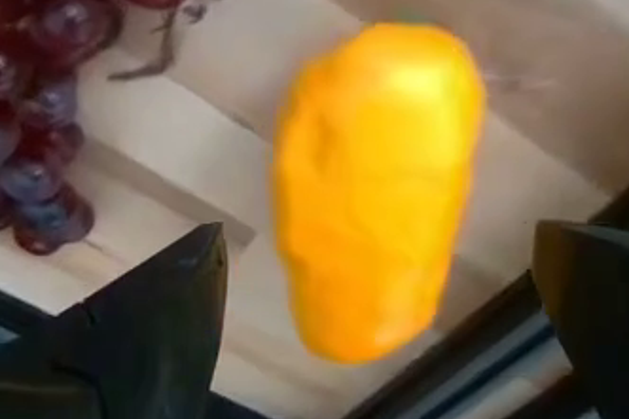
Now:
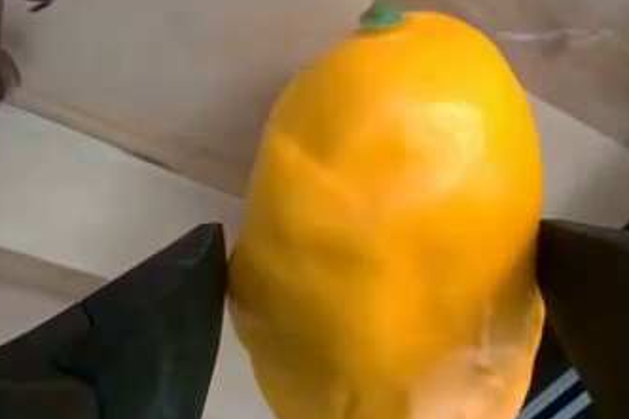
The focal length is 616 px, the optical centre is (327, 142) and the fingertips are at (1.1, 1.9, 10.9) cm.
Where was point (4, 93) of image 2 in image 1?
[164, 68]
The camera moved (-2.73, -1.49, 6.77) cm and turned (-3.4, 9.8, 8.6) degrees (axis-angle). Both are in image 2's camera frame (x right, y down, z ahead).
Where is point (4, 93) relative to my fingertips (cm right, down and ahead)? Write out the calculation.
In image 1: (164, 68)
Lens distortion: small
Corrected for the turn = (164, 68) rotated by (3.4, -9.8, -8.6) degrees = (30, 60)
Shift in y = 60 - 93 = -33 px
Pixels from centre = 60 - 142 = -82 px
Depth = (focal length * move down - pixels from centre * move ahead) / shift = (616 * (-1.49) - (-82) * 6.77) / (-33) = (-917.84 - (-555.14)) / (-33) = -362.7 / (-33) = 11.0 cm
Right of the camera = (x - centre x) * depth / focal length = (4 - 327) * 11.0 / 616 = -5.8 cm
Down from the camera = (y - centre y) * depth / focal length = (93 - 142) * 11.0 / 616 = -0.9 cm
From the fingertips = (right, down, depth) - fingertips = (-5.8, -0.9, 11.0) - (1.1, 1.9, 10.9) = (-6.9, -2.8, 0.1) cm
Would the fingertips close on that exact spot? no
